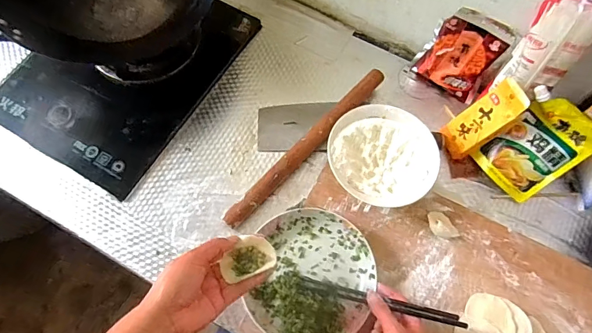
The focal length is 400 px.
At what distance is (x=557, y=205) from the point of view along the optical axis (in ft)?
2.244

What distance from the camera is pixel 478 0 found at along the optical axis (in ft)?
2.039

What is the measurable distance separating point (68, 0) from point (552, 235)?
0.907 metres

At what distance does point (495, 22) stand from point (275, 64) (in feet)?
1.256

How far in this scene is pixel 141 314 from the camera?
0.387 m

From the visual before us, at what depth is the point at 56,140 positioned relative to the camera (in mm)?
680

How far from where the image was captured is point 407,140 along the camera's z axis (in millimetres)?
654

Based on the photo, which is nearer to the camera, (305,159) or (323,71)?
(305,159)

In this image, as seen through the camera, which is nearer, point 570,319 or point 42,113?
point 570,319

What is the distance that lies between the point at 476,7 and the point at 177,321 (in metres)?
0.617

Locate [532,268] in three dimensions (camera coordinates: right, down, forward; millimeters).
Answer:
(364, 156, 617)

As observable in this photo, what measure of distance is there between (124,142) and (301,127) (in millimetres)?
307

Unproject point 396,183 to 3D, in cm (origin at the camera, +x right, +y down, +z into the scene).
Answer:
(15.9, 2.7, 63.2)

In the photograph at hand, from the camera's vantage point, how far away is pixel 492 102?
24.98 inches

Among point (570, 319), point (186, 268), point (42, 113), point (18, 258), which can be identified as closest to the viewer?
point (186, 268)

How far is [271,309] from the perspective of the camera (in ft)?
1.874

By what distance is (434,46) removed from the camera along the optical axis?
719 mm

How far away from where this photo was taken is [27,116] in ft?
2.318

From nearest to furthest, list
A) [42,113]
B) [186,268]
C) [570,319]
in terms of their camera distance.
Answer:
1. [186,268]
2. [570,319]
3. [42,113]

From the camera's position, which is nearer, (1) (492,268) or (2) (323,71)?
(1) (492,268)

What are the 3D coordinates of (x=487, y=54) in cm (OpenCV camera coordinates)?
(32.8, -19.2, 68.9)

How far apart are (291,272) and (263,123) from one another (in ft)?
0.894

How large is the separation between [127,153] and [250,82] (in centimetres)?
25.5
